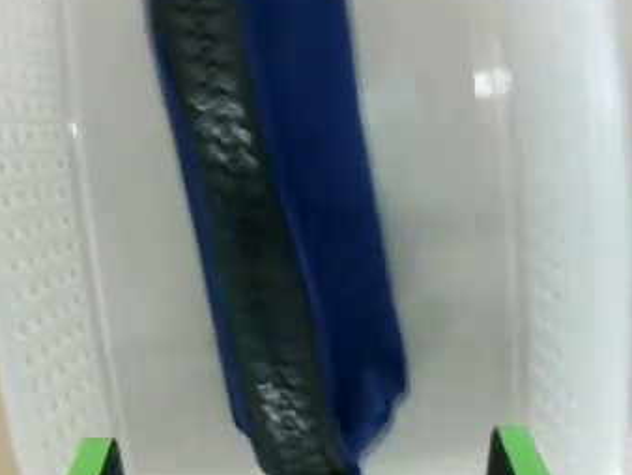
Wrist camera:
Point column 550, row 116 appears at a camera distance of 24.3 cm.
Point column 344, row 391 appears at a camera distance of 23.8 cm.
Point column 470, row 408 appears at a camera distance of 29.2 cm.
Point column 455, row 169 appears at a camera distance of 28.1 cm.
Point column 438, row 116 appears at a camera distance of 27.9 cm.
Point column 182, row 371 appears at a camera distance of 29.5 cm.
